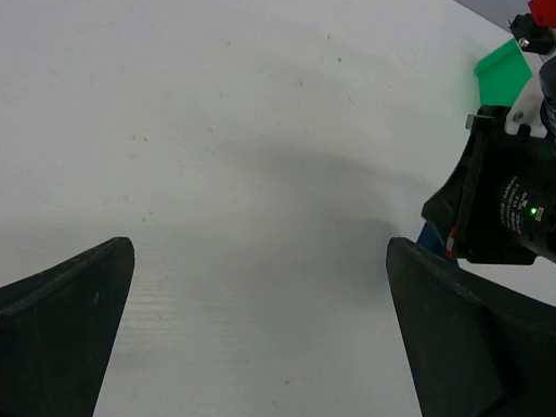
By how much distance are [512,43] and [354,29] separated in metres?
0.232

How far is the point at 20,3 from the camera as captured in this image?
276 millimetres

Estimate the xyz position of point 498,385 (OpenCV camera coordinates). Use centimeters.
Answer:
(4.1, 3.3, 7.9)

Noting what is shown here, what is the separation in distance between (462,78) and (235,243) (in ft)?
1.399

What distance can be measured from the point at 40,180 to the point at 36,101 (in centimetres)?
5.3

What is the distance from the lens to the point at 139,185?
0.279 m

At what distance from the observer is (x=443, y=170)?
0.468 meters

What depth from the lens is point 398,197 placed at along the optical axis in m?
0.413

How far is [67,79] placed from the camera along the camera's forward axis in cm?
27.7

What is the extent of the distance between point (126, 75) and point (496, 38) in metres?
0.612

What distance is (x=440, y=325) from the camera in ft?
0.345

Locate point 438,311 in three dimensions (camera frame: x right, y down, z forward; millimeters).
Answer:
(40, 26, 107)

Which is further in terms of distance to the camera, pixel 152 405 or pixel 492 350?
pixel 152 405

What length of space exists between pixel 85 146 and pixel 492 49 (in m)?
0.621

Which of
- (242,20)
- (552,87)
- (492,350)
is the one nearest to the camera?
(492,350)

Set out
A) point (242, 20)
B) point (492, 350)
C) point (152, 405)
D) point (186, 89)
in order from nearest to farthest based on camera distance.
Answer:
point (492, 350) < point (152, 405) < point (186, 89) < point (242, 20)

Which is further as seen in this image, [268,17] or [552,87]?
[268,17]

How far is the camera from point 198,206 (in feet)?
0.975

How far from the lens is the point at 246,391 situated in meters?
0.273

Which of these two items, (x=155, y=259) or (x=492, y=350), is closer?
(x=492, y=350)

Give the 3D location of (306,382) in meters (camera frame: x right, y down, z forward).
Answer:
(0.020, 0.122, 0.297)

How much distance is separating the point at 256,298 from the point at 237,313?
0.018 meters

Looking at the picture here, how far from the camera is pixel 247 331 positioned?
0.286 meters
